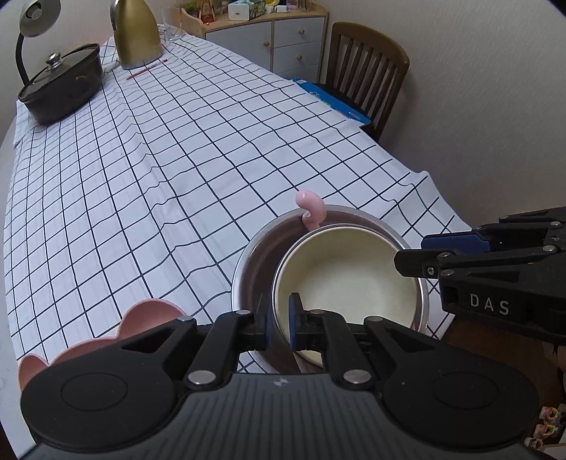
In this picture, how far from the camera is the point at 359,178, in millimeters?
approximately 368 mm
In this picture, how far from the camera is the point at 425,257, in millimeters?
approximately 149 mm
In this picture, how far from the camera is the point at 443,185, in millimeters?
approximately 942 mm
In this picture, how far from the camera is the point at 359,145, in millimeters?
approximately 405 mm
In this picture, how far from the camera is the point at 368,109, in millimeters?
approximately 982 mm
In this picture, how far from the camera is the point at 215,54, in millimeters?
approximately 578 mm
